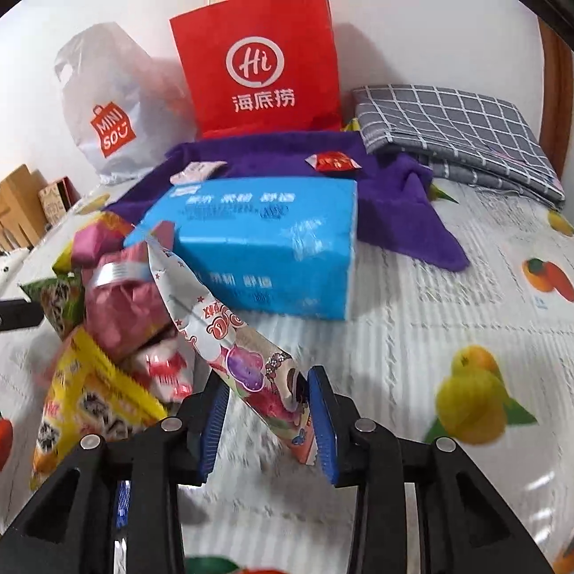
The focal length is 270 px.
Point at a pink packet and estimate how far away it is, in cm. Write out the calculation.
Pixel: (261, 372)
Edges: (213, 369), (255, 330)
Apparent span = √((255 - 213)² + (369 - 330)²) = 57 px
Real span ≈ 2.2 cm
Distance = focal length · real span / apparent span = 270 · 2.2 / 57 = 10.4 cm
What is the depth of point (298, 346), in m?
0.16
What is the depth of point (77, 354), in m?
0.12
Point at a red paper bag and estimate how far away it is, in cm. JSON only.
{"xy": [289, 67], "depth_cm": 27.1}
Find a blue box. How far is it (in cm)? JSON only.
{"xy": [271, 244], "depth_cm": 14.1}
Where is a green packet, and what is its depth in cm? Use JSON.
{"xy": [61, 296], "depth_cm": 17.5}
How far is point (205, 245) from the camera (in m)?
0.15
